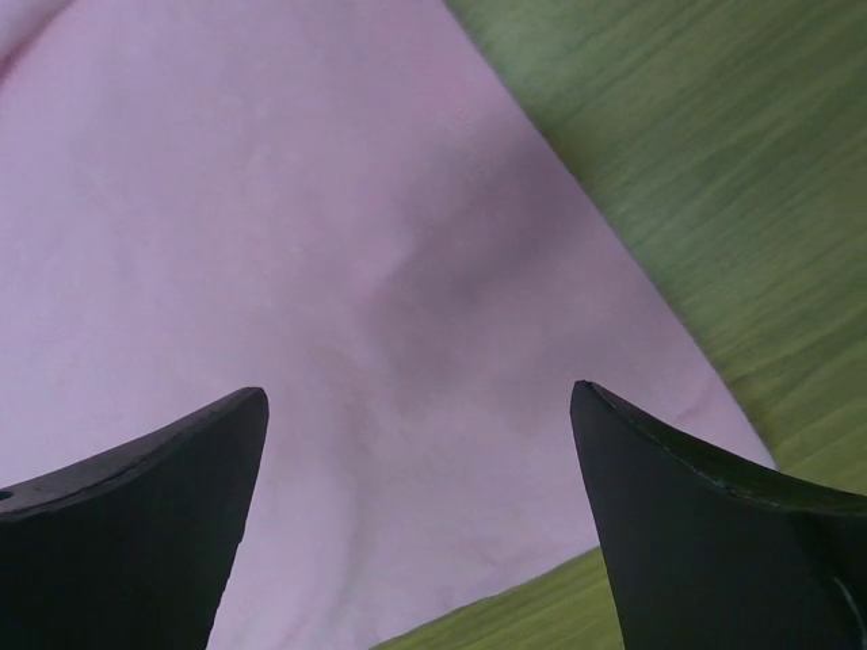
Would a 200 mm advance of the TCP along its approach vector fall short of the pink cloth at pixel (300,199)? -> nope
The pink cloth at pixel (300,199), left or right of the fingertips, and how much? -> left 42 mm
